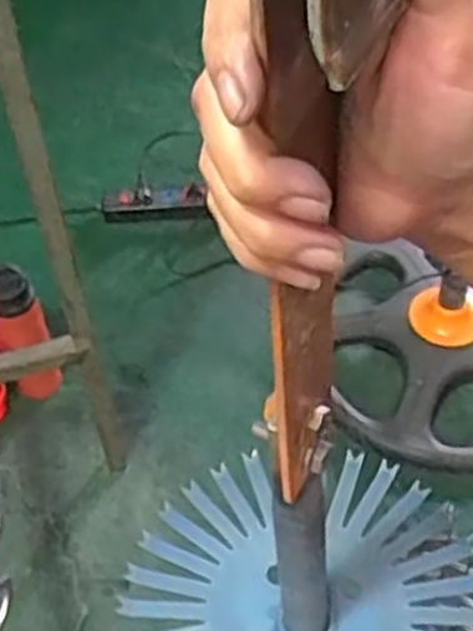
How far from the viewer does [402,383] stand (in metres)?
1.508

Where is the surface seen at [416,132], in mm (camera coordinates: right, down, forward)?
(48, -50, 249)

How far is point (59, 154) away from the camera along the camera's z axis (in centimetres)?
206.5

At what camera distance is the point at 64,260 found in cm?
109.0

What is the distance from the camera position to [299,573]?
0.465 metres

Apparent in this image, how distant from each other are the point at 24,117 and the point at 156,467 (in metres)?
0.756

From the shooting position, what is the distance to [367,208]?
11.20 inches

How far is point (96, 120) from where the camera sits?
210.9 cm

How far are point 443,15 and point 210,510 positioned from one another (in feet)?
1.307

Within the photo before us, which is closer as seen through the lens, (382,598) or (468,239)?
(468,239)

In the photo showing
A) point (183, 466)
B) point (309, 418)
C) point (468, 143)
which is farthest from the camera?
point (183, 466)

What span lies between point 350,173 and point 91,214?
1660mm

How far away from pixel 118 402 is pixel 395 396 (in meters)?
0.458

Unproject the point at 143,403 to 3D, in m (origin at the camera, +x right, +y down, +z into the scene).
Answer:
(-0.160, 0.151, 1.544)

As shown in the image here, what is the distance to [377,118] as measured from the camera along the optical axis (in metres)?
0.255

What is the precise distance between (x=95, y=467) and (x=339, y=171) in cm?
129.7

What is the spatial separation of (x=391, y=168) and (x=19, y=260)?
170.5cm

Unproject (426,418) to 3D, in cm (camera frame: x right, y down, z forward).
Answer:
(30.9, 16.8, 152.5)

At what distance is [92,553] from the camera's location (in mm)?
1423

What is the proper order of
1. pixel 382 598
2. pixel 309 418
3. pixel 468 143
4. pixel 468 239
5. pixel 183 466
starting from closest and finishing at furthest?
1. pixel 468 143
2. pixel 468 239
3. pixel 309 418
4. pixel 382 598
5. pixel 183 466

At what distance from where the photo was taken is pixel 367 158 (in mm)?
270
